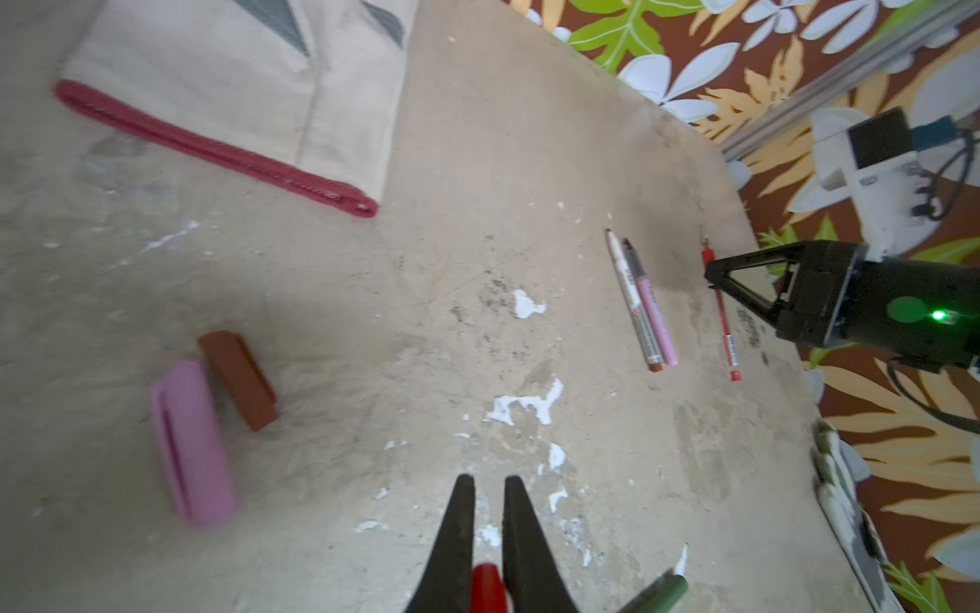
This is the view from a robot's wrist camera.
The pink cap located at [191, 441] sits 12.6 centimetres from the camera.
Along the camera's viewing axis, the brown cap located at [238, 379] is 14.0 centimetres out.
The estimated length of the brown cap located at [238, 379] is 4.2 centimetres.
